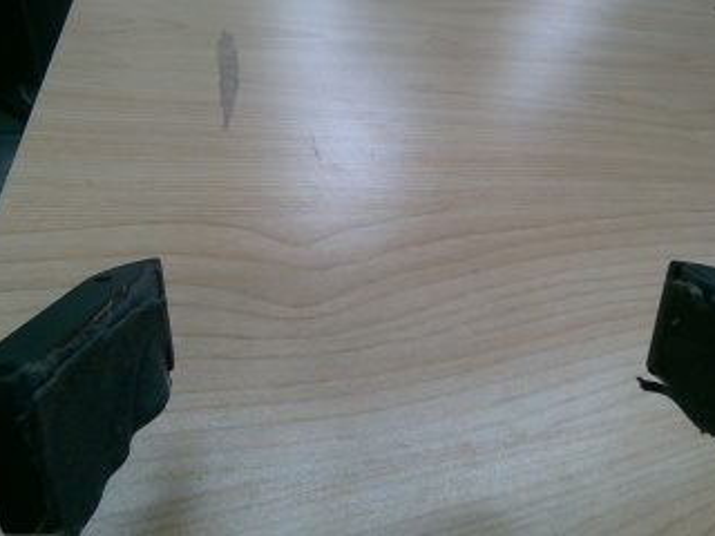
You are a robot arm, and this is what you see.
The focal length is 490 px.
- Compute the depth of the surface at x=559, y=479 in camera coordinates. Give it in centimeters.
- ~12.1 cm
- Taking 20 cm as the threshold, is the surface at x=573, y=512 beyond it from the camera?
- nope
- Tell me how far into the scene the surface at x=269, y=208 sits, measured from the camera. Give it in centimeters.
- ~16.8 cm
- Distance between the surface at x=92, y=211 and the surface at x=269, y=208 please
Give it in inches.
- ~2.2 in
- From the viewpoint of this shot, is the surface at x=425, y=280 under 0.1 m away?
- nope
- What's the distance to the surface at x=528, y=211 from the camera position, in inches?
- ~7.6 in
